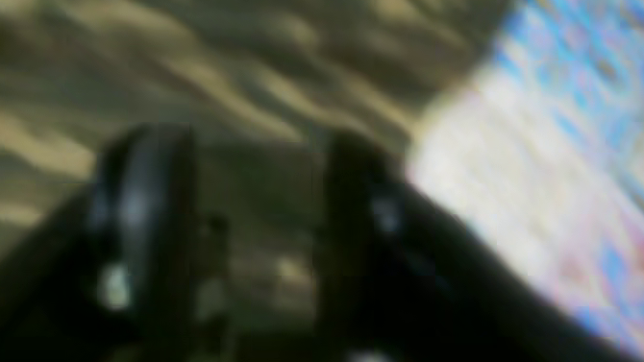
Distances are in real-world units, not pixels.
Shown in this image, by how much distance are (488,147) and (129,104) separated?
14.2 cm

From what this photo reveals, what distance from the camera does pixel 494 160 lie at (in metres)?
0.224

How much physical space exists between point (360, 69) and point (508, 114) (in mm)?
66

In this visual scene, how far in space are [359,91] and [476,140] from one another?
5.2cm

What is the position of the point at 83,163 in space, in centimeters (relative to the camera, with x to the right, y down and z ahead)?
(-8.1, -0.6, 17.1)

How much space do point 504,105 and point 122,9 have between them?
15.5cm

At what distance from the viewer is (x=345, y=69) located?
0.681ft

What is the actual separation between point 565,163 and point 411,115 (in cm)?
7.1

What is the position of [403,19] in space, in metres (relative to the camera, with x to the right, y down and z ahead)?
(0.031, -0.065, 0.219)

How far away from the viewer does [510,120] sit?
22.9cm

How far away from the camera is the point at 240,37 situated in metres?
0.195

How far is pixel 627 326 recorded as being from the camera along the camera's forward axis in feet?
0.767

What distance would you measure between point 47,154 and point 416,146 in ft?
0.448

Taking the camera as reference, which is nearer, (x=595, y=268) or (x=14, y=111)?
(x=14, y=111)

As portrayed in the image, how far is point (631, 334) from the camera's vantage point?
0.234 m

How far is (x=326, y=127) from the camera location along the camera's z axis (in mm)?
202

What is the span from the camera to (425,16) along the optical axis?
222 millimetres

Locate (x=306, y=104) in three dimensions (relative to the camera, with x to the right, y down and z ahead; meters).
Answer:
(-0.007, -0.029, 0.201)

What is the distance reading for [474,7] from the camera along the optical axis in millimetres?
231
